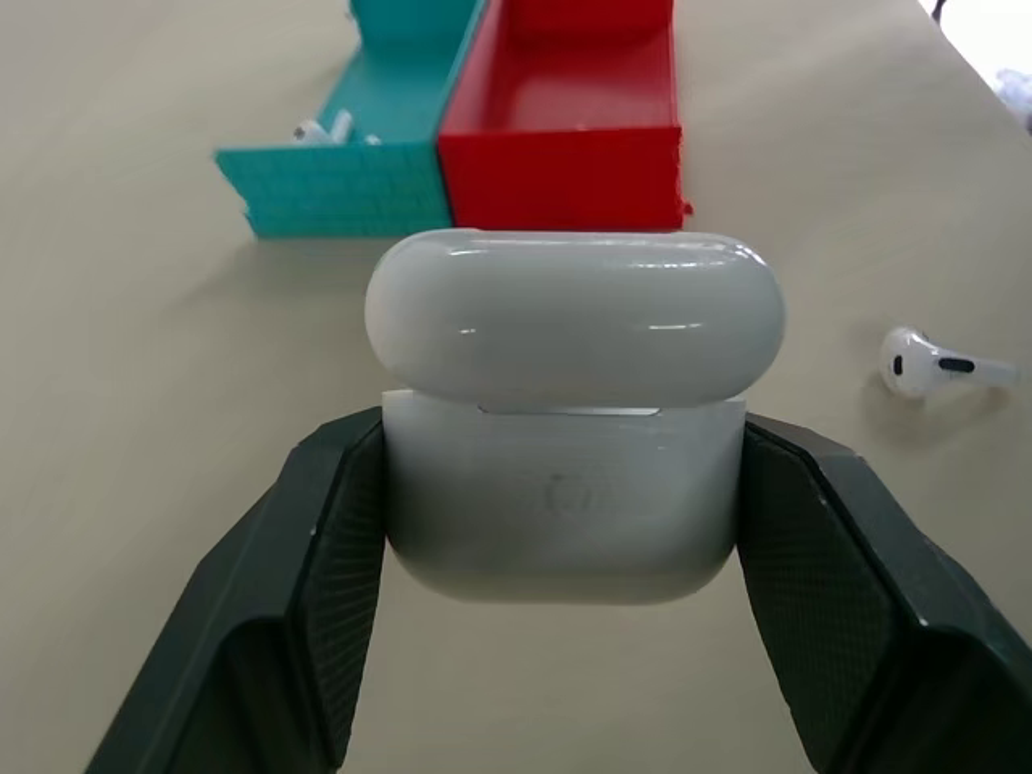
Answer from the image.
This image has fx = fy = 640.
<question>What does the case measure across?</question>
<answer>Roughly 5.0 centimeters</answer>
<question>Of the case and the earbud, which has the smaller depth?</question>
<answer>The case</answer>
